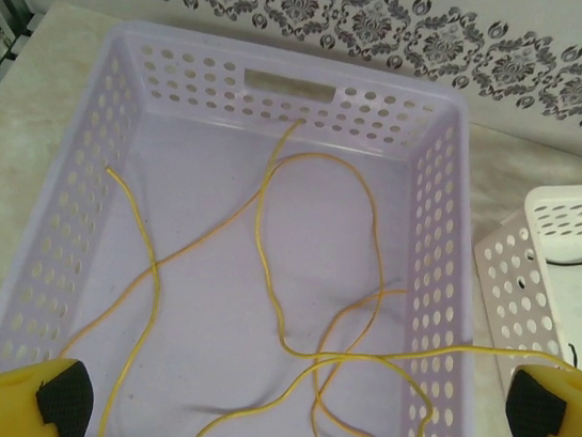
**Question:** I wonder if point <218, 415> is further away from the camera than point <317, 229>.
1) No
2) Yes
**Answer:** 1)

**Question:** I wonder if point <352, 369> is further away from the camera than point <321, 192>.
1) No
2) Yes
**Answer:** 1)

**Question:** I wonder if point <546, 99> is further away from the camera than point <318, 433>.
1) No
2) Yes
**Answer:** 2)

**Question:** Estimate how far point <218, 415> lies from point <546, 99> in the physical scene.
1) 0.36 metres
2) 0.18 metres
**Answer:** 1)

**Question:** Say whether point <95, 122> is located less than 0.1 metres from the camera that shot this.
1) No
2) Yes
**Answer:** 1)

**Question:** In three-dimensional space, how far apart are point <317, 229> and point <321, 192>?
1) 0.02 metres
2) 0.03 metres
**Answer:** 2)

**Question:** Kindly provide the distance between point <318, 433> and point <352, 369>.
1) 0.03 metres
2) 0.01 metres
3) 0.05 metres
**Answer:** 3)

